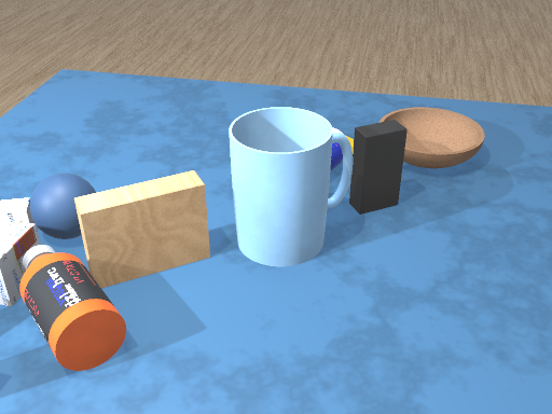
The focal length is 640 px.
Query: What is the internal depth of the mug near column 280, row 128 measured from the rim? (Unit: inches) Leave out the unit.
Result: 4.7
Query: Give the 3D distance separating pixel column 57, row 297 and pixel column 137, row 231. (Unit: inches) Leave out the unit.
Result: 4.0
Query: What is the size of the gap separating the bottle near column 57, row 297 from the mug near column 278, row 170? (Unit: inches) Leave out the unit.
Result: 5.7
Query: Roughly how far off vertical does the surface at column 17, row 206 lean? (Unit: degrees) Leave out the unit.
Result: 88
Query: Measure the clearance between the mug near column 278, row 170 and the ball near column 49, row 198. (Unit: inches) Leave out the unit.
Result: 5.5
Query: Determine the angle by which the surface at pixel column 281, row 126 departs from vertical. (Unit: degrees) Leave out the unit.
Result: 0
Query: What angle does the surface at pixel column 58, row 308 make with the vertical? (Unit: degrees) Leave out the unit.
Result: 60
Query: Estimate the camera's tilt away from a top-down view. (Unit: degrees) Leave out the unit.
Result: 56
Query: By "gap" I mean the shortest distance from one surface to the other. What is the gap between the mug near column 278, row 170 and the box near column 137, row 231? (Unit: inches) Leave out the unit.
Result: 1.1
